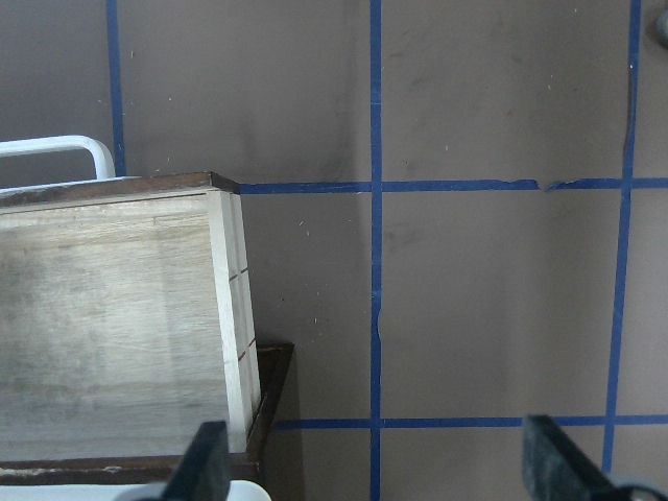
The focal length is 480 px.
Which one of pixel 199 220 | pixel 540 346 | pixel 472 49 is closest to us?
pixel 199 220

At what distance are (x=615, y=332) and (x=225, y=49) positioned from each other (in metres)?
0.459

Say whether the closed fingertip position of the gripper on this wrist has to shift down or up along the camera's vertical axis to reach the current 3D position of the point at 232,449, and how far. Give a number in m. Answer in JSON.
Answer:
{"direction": "down", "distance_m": 0.070}

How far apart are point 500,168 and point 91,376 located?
0.387m

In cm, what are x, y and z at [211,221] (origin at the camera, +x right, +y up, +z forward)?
(-7.6, 1.9, 29.8)

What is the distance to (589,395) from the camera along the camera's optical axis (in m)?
0.483

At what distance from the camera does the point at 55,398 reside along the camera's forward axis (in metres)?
0.354

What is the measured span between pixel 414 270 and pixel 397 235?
0.127 feet

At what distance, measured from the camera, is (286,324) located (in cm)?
47.6

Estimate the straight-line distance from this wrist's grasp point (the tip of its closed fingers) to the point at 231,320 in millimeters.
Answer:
160

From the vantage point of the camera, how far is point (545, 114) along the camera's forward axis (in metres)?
0.448

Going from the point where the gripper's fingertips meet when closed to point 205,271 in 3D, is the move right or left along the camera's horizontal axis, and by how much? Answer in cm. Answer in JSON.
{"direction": "left", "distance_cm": 10.5}

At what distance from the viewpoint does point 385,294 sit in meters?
0.471

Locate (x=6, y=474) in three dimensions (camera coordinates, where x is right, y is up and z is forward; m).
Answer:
(-0.203, -0.137, 0.297)

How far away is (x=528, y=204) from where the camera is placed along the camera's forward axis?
1.505ft

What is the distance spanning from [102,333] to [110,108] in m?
0.221

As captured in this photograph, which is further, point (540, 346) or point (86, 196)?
point (540, 346)

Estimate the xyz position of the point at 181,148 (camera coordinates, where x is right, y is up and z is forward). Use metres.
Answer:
(-0.145, 0.097, 0.455)

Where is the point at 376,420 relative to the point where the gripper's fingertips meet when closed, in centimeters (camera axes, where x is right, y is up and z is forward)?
(2.9, -11.1, 32.8)

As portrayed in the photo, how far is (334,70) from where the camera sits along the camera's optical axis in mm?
444

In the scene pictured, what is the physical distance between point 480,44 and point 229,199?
0.924 feet

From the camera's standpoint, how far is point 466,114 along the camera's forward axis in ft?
1.470

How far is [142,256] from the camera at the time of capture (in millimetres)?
346

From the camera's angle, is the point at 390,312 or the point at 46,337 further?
the point at 390,312

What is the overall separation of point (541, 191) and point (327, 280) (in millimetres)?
219

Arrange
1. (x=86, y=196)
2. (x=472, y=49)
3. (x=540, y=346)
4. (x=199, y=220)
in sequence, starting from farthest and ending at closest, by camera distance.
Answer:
1. (x=540, y=346)
2. (x=472, y=49)
3. (x=199, y=220)
4. (x=86, y=196)

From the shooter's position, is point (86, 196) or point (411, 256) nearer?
point (86, 196)
